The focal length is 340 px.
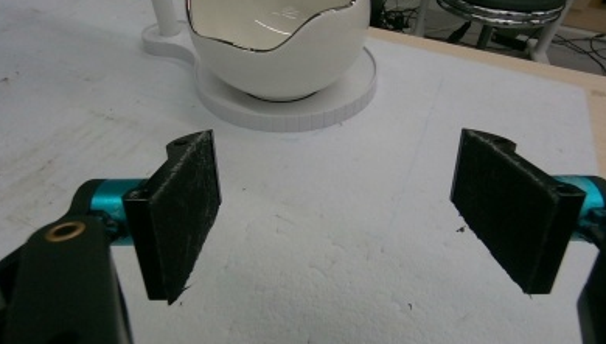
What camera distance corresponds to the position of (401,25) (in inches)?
73.10

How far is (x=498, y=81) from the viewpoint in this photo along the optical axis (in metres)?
0.319

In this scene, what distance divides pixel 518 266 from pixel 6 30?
0.532 metres

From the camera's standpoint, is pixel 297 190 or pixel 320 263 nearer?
pixel 320 263

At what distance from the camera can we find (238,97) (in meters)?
0.272

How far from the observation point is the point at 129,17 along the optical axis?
1.368 ft

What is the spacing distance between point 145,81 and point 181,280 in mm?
282

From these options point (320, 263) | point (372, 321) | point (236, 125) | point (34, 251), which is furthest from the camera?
point (236, 125)

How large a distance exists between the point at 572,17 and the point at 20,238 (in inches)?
113.83

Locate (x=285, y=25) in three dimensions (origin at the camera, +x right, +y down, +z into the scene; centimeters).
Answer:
(-1.5, -12.8, 29.5)

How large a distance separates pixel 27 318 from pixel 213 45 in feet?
0.663

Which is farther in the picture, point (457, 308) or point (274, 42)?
point (274, 42)

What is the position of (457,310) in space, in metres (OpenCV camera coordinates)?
(0.077, 0.069, 0.166)

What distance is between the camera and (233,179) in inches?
8.97

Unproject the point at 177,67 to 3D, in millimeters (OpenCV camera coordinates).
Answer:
(-123, -102, 332)

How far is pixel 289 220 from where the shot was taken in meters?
0.204

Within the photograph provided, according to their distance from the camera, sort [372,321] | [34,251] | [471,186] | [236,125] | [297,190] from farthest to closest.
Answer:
[236,125] > [297,190] > [372,321] > [471,186] > [34,251]

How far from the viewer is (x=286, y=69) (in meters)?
0.221

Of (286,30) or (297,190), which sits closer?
(297,190)

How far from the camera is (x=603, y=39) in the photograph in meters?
1.982

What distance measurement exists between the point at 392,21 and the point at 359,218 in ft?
6.331

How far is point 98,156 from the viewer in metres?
0.243

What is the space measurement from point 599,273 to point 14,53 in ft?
1.575
